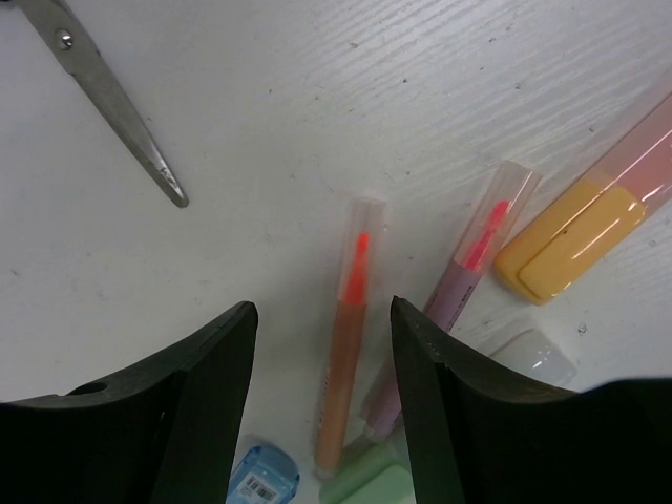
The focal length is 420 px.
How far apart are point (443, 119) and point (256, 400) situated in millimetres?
136

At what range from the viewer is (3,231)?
0.177 m

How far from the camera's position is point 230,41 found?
144 mm

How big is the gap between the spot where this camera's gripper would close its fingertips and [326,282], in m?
0.015

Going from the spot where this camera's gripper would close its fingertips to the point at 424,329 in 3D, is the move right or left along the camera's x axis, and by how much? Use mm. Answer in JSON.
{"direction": "right", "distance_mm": 28}

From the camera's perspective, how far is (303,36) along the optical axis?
0.141 m

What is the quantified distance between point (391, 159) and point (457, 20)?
48 millimetres

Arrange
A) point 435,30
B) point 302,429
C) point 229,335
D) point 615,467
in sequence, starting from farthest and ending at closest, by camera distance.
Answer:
point 302,429 > point 435,30 > point 229,335 > point 615,467

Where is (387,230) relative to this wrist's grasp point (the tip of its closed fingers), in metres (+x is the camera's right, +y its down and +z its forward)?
(0.024, -0.028, 0.004)

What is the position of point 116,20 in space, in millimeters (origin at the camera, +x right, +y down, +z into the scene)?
(-80, -85, 148)

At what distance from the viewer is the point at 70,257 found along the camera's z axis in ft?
0.576

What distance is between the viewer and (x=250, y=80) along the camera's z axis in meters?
0.147

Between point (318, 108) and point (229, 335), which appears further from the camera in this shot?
point (318, 108)

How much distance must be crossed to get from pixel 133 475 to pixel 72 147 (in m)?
0.145

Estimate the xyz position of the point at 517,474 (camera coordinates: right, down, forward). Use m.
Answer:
(0.023, 0.028, 0.053)

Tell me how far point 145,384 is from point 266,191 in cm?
9.5

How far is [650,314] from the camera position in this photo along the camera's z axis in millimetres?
147

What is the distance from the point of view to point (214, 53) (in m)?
0.146

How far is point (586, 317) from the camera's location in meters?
0.150

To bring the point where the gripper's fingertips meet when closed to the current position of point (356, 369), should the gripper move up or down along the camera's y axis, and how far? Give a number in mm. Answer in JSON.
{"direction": "down", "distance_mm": 27}

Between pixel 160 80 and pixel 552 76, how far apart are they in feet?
0.447

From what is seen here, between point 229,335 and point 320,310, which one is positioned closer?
point 229,335

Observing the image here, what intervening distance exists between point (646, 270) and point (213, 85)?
0.546ft

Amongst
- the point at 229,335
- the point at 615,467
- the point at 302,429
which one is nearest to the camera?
the point at 615,467

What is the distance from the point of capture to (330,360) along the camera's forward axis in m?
0.168

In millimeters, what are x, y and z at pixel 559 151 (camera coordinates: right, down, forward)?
(74, -35, 138)

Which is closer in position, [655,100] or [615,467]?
[615,467]
